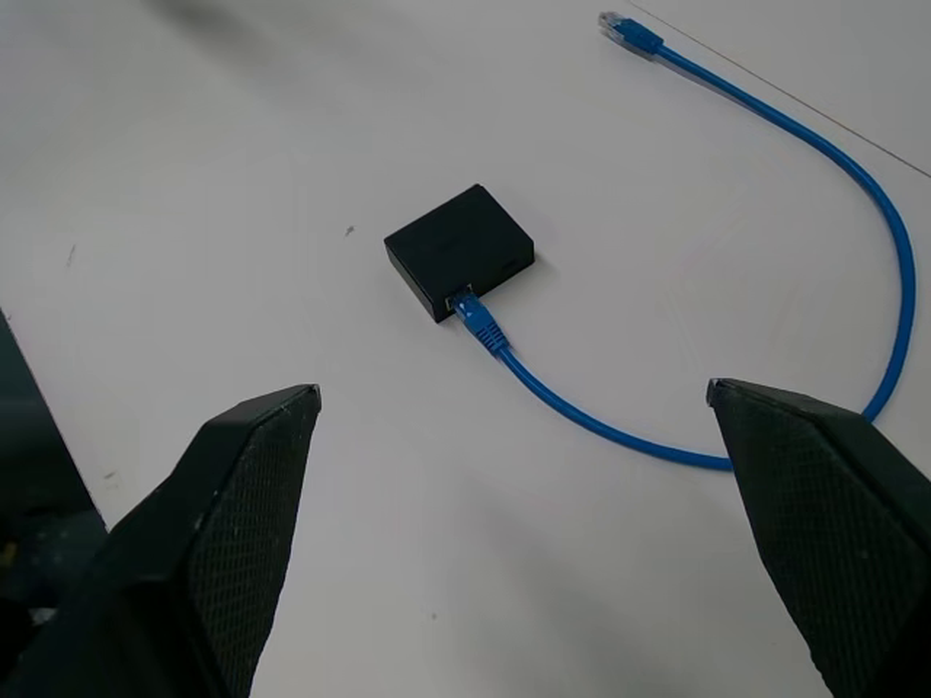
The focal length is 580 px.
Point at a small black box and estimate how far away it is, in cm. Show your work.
Position in the image: (467, 243)
Opposite edges: (408, 283), (511, 218)
Apparent span = sqrt((511 - 408)^2 + (283 - 218)^2) = 122 px
Physical span ≈ 5.4 cm
Depth = focal length * physical span / apparent span = 580 * 5.4 / 122 = 25.7 cm
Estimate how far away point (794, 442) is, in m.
0.08
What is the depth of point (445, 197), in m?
0.28
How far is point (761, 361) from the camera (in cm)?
22.9
